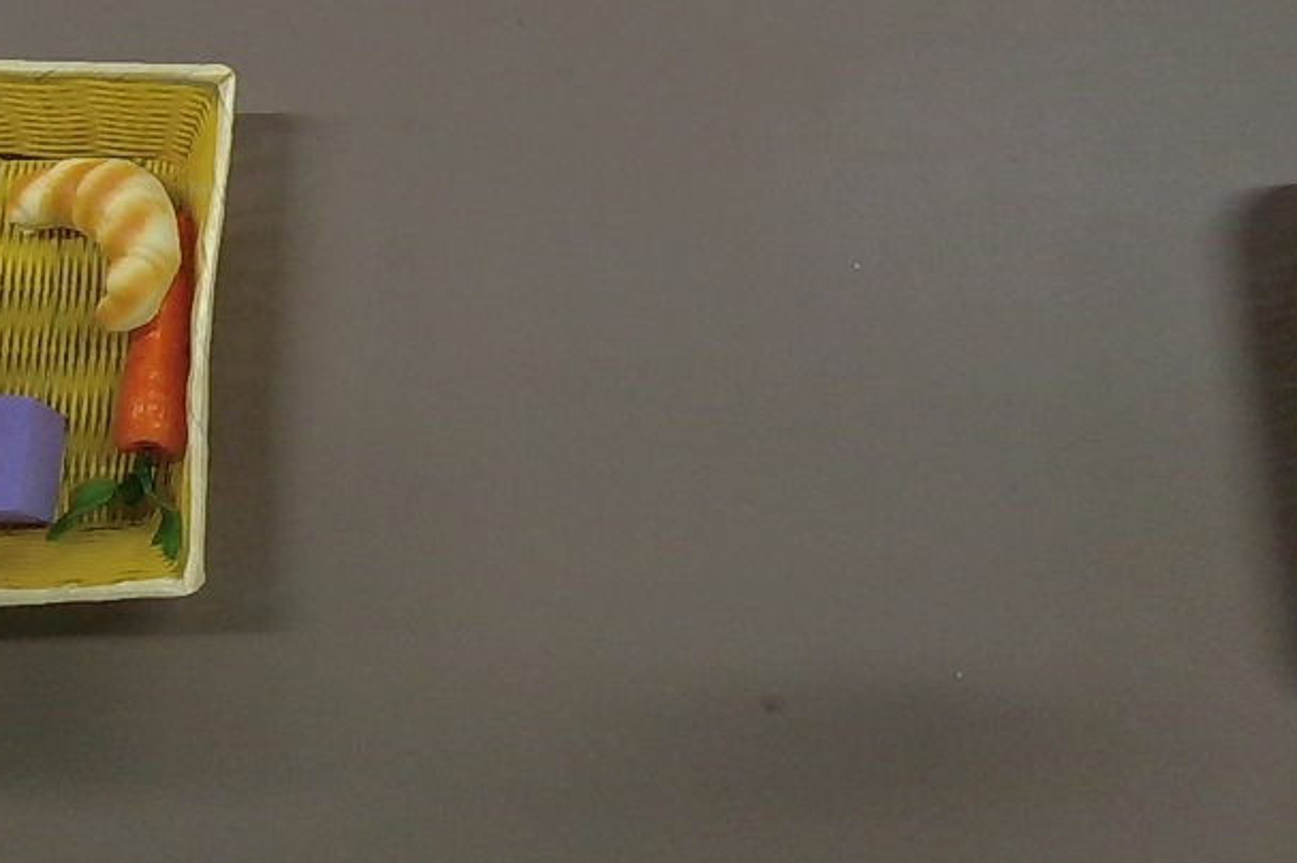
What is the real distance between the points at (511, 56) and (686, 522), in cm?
30.1
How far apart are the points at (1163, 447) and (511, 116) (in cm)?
43.8
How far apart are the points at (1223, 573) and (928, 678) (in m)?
0.184
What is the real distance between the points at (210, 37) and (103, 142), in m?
0.093
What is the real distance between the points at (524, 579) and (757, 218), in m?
0.258
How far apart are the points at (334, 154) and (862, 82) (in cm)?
32.6
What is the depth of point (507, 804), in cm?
84.5
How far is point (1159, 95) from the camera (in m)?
0.899
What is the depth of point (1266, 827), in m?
0.845
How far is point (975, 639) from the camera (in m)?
0.857
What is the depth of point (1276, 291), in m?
0.888
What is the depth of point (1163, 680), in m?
0.851
